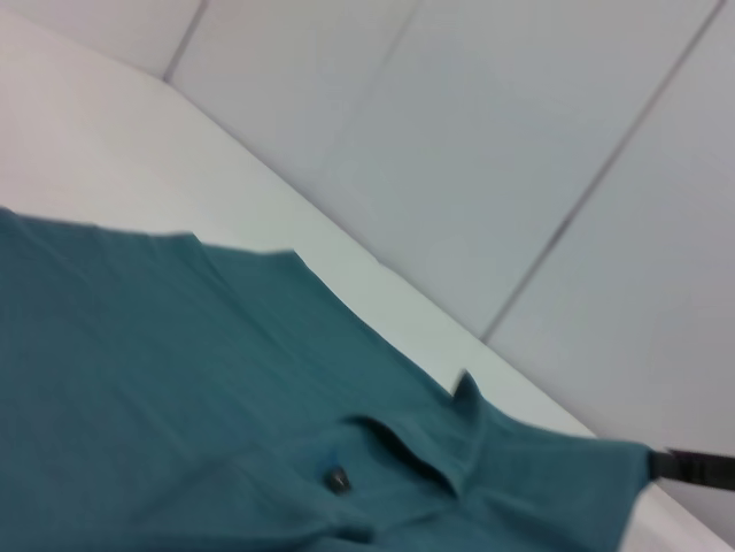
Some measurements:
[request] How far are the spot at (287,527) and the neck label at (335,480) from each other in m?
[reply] 0.069
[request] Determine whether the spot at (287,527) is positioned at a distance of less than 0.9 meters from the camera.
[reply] Yes
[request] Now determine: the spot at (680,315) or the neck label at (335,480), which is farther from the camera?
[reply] spot at (680,315)
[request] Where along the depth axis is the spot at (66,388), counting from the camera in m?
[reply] 0.349
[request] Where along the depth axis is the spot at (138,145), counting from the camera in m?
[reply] 0.837
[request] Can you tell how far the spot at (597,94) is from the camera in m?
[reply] 0.932
